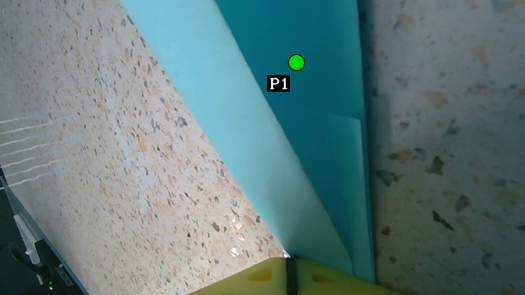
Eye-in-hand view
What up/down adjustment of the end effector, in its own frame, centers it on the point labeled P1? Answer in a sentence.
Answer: The TCP, moving up or down in the tool frame to center on the point labeled P1, needs to go 0.057m up.
